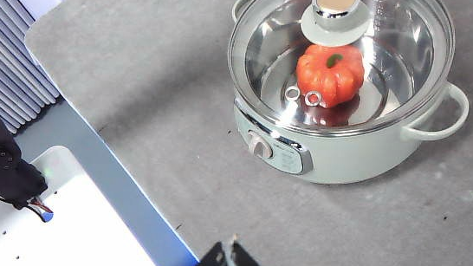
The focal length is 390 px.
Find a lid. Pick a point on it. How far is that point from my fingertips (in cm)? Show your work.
Where the fingertips would meet: at (226, 251), depth ≈ 13.4 cm
Lid: at (350, 40), depth ≈ 39.6 cm
Forward = object depth - fingertip depth = 39.6 - 13.4 = 26.2 cm
Right of the fingertips ≈ 12.4 cm
Down from the fingertips ≈ -16.3 cm
Total distance = √(forward² + right² + down²) = √(26.2² + 12.4² + (-16.3)²) = 33.3 cm
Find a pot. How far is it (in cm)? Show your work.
Location: (350, 147)
Edges: (234, 95), (454, 51)
Span in pixels = √((454 - 234)² + (95 - 51)²) = 224 px
Real span ≈ 23.0 cm
Depth = focal length × real span / span in pixels = 390 × 23.0 / 224 = 40.0 cm
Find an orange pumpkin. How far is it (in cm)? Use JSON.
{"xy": [330, 73], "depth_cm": 45.8}
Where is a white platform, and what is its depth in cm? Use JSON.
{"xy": [39, 265], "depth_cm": 53.9}
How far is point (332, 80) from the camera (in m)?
0.457
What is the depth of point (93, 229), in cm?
54.7
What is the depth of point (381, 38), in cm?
49.7
